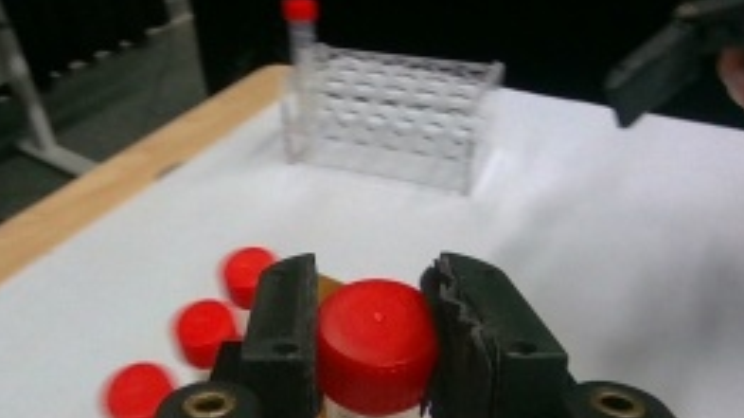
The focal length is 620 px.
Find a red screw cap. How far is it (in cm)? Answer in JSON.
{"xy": [379, 348], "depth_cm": 8.8}
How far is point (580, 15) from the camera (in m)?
0.908
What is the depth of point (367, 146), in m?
0.484
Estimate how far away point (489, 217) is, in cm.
44.5
